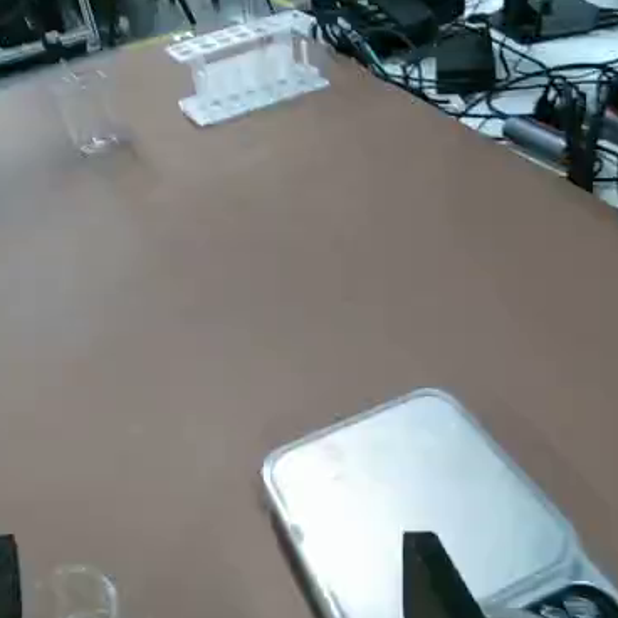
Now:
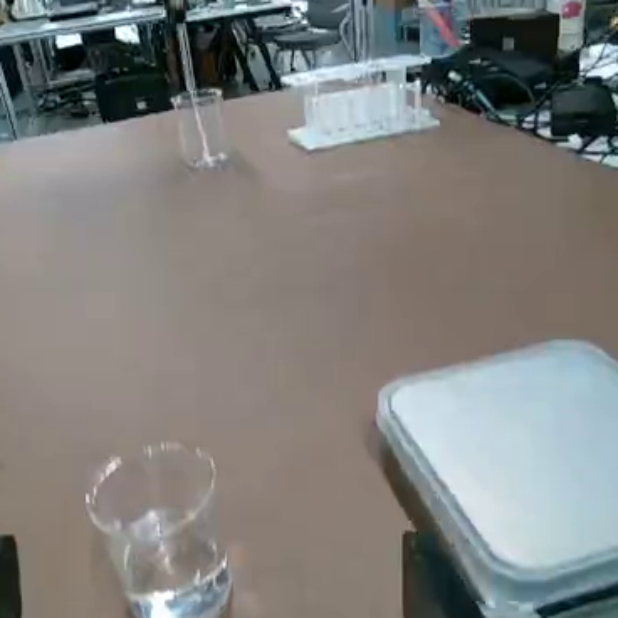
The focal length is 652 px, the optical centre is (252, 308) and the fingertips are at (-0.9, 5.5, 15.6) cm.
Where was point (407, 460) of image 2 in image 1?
[289, 534]
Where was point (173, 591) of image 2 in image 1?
out of view
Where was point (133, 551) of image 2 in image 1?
out of view
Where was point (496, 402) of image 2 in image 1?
[365, 465]
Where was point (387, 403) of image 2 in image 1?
[270, 473]
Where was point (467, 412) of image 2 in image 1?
[342, 479]
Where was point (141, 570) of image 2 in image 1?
out of view
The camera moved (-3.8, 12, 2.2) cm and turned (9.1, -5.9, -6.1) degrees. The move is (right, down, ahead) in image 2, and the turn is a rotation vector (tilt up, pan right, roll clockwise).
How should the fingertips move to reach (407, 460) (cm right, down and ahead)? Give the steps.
Match in image 1: (289, 534)
Lens distortion: small
Corrected for the turn = (289, 534) rotated by (-9.1, 5.9, 6.1) degrees = (330, 667)
Shift in y = 667 − 460 = 207 px
Pixels from centre = 667 − 308 = 359 px
Depth = (focal length × move down − pixels from centre × move ahead) / shift = (652 × 12 − 359 × 2.2) / 207 = (7824 − 789.8) / 207 = 7034.2 / 207 = 34.0 cm
Right of the camera = (x − centre x) × depth / focal length = (407 − 252) × 34.0 / 652 = 8.1 cm
Down from the camera = (y − centre y) × depth / focal length = (460 − 308) × 34.0 / 652 = 7.9 cm
From the fingertips = (right, down, depth) − fingertips = (8.1, 7.9, 34.0) − (-0.9, 5.5, 15.6) = (9.0, 2.4, 18.4) cm
Would closing now pinch that exact spot? no
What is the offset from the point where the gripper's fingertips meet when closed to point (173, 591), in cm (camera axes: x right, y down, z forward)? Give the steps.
Match in image 1: out of view, so can't triangulate
Depth ≈ 29.4 cm
Right of the camera = (x − centre x) × depth / focal length = (173 − 252) × 29.4 / 652 = -3.6 cm
Down from the camera = (y − centre y) × depth / focal length = (591 − 308) × 29.4 / 652 = 12.8 cm
From the fingertips = (right, down, depth) − fingertips = (-3.6, 12.8, 29.4) − (-0.9, 5.5, 15.6) = (-2.7, 7.3, 13.8) cm
Would closing now pinch that exact spot? no
